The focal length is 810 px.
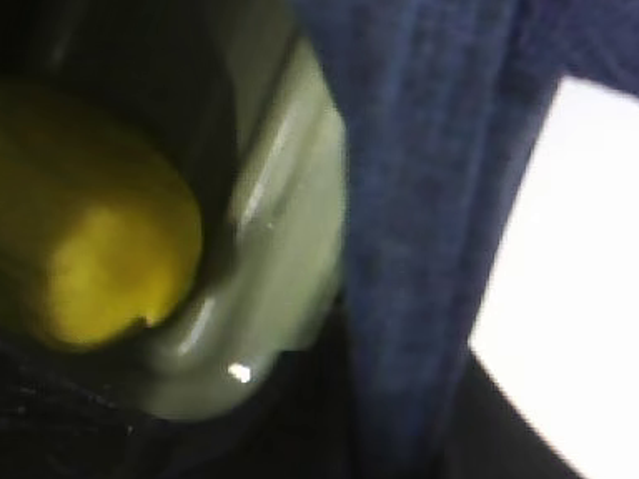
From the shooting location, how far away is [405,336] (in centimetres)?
8.9

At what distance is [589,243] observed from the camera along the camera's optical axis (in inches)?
10.85

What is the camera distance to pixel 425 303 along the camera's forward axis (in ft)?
0.293

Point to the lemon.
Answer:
(34,212)

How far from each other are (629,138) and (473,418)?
0.210 meters

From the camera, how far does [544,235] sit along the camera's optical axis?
274 mm

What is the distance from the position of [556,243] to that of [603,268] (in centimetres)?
1.9

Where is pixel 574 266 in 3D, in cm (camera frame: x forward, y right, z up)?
(27.7, 8.8, -1.0)

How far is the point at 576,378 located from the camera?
28.5 centimetres

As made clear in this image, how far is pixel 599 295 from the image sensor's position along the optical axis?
0.279 meters

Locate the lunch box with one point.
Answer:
(267, 275)

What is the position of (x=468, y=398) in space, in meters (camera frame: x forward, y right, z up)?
(0.091, 0.017, -0.018)

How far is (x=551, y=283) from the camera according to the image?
0.278 m

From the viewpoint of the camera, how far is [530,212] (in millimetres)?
272

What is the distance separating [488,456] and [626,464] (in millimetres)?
241
